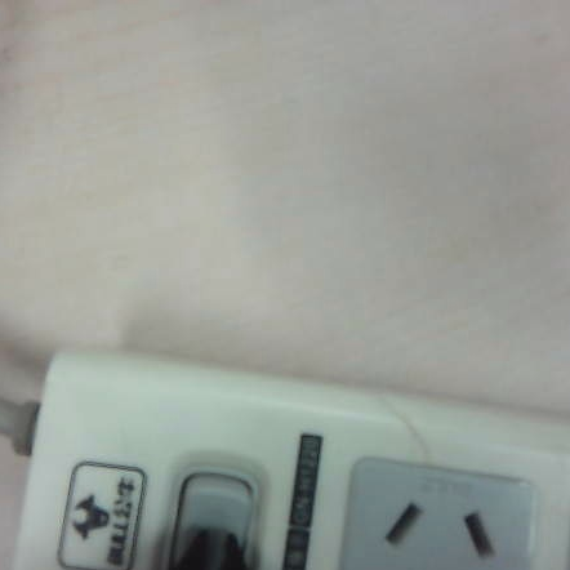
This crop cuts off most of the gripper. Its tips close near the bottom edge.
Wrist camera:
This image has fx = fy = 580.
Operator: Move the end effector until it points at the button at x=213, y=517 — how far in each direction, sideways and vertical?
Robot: Approximately 0.0 cm to the left and 0.6 cm up.
